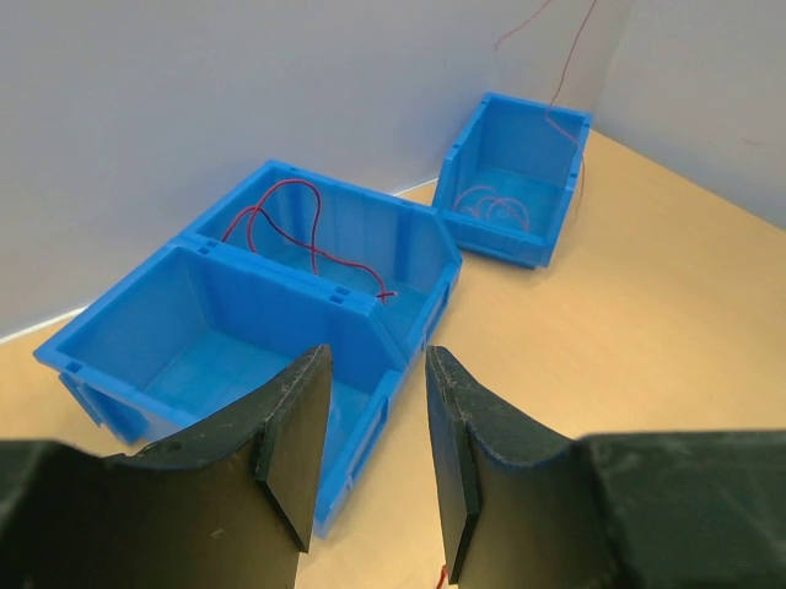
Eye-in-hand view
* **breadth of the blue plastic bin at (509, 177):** 15 centimeters.
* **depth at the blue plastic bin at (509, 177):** 73 centimeters.
